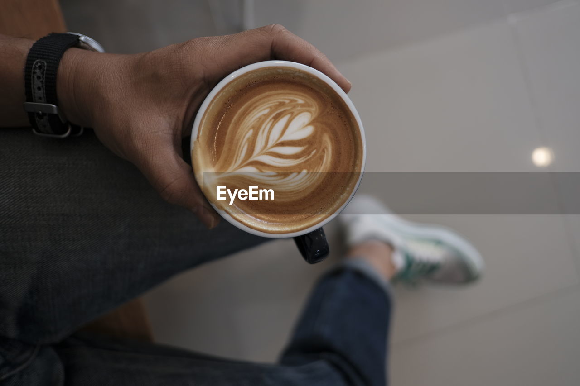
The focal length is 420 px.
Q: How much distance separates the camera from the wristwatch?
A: I'd say 9.5 in.
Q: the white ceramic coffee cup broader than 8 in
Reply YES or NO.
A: NO
